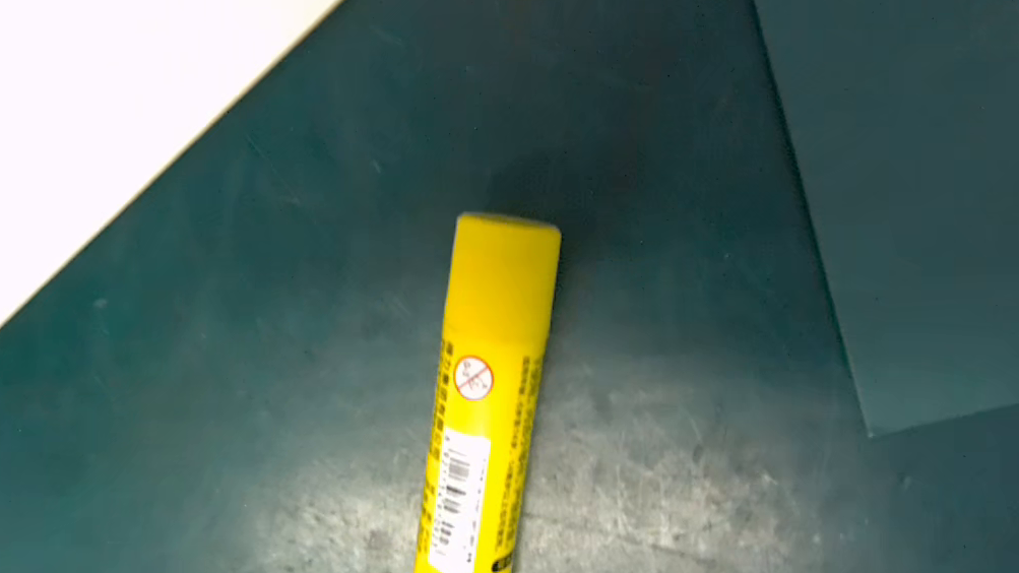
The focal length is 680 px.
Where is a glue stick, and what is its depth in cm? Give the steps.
Position in the image: (503, 252)
Edge pixels: (432, 422), (530, 435)
Apparent size = √((530 - 432)² + (435 - 422)²) = 99 px
Physical size ≈ 2.4 cm
Distance from the camera = focal length · physical size / apparent size = 680 · 2.4 / 99 = 16.5 cm
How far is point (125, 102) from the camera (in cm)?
20.4
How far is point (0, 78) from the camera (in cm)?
21.2
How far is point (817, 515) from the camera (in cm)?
17.4
